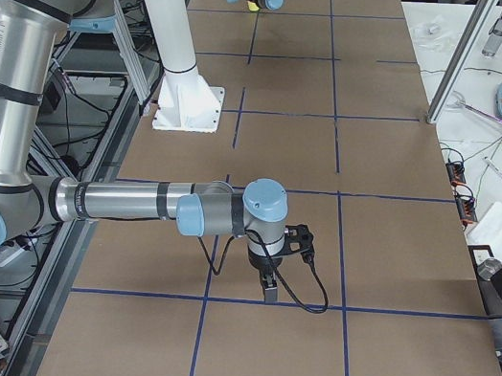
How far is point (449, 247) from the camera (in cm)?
112.1
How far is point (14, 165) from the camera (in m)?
0.59
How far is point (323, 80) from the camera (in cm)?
161.2
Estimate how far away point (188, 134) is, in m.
1.40
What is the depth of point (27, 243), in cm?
188.7
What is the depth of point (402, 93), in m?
1.56
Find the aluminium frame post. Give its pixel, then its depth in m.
(488, 7), 1.045 m
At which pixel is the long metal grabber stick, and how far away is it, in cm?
(458, 99), 168.9 cm
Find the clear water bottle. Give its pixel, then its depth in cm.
(501, 26), 180.8 cm
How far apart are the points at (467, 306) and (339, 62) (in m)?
1.21
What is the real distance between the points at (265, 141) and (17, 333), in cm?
148.7
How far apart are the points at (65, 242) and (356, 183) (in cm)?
165.1
